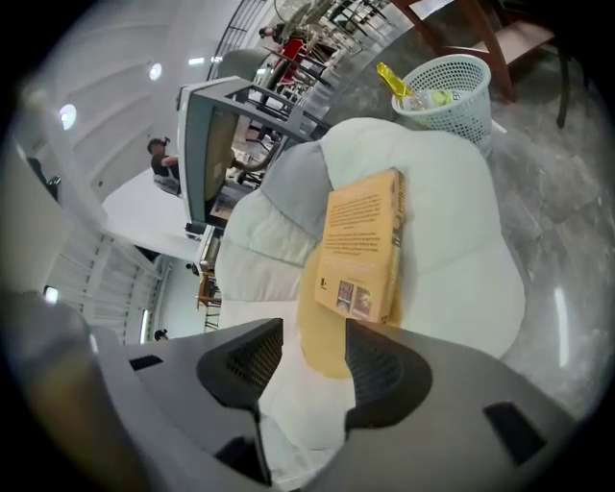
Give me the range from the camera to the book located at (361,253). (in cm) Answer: 21.9
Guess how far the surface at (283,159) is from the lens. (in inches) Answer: 15.8
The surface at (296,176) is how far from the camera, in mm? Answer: 387
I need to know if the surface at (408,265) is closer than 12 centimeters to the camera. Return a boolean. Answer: False
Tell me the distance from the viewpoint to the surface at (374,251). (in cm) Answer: 20.2
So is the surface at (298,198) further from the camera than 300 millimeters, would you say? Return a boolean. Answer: True
